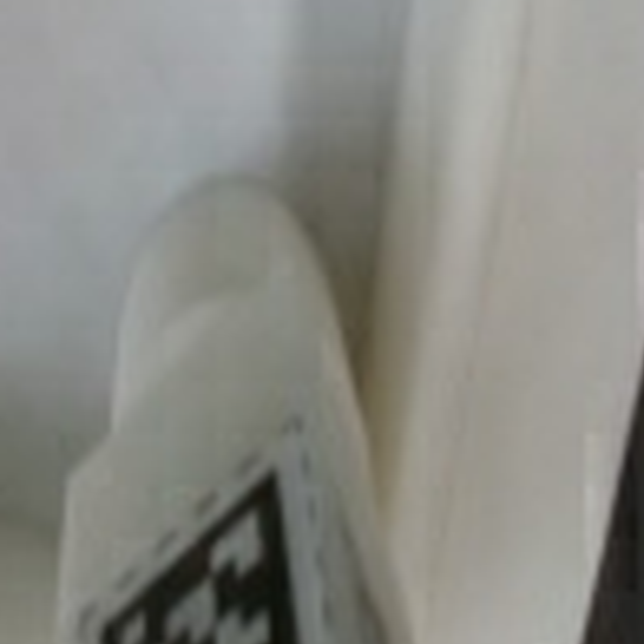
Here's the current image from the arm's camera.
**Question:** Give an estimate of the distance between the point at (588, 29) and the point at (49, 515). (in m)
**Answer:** About 0.085 m

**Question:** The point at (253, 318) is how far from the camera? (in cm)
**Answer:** About 12.0 cm

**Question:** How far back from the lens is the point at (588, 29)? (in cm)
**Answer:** About 12.4 cm

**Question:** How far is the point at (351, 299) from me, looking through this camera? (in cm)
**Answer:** About 15.4 cm

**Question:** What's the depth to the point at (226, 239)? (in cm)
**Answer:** About 13.7 cm

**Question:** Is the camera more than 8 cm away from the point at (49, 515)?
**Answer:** Yes

